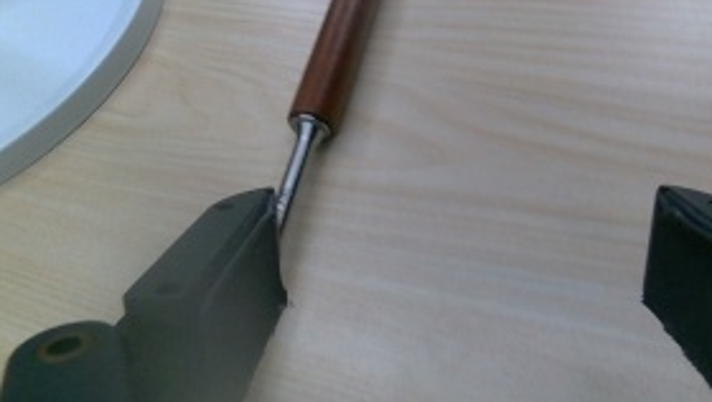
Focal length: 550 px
The point at x=509, y=281 sits 15.4 centimetres from the camera.
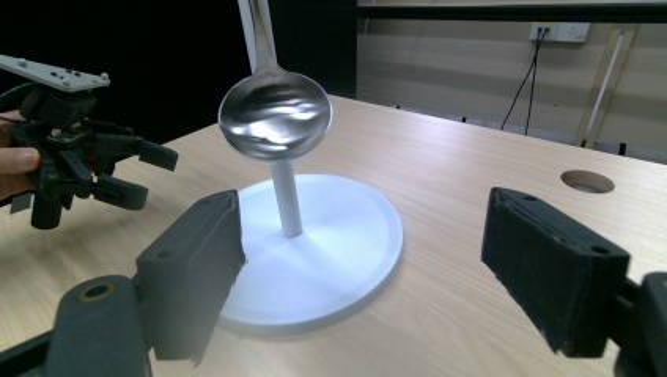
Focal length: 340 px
The point at x=537, y=168 sits 40.7 centimetres from the camera.
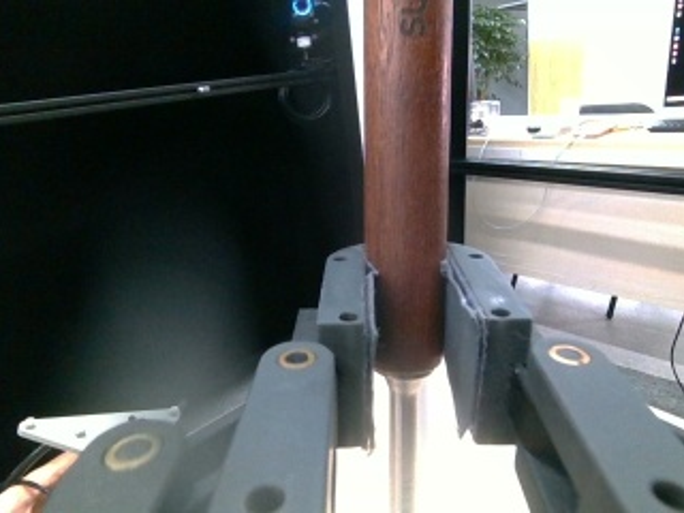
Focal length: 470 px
The point at x=302, y=298 sits 173.9 centimetres from the camera.
